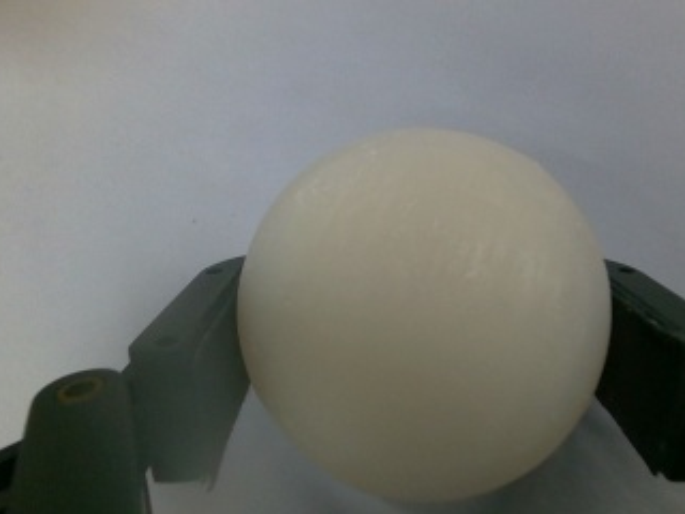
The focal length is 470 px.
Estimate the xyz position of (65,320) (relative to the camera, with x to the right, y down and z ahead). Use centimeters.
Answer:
(-7.3, 1.7, 12.8)

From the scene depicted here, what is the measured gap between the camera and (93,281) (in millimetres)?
128

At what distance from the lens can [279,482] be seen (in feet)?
0.36

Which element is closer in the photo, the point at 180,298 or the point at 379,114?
the point at 180,298

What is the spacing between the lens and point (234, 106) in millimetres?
130

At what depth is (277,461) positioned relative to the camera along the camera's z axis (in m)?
0.11

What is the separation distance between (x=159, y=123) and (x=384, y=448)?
11.0 cm

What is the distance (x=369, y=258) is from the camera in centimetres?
6.6

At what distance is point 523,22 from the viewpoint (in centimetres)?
12.0

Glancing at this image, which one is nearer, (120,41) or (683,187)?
(683,187)

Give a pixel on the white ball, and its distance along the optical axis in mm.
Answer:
(424,311), 63 mm

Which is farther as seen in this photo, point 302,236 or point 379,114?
point 379,114

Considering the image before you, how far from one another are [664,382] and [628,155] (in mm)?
65

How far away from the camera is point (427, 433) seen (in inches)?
2.49

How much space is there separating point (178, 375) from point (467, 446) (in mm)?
42

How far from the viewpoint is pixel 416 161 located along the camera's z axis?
0.07 m

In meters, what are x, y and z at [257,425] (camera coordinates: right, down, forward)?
(-0.020, 0.041, 0.114)
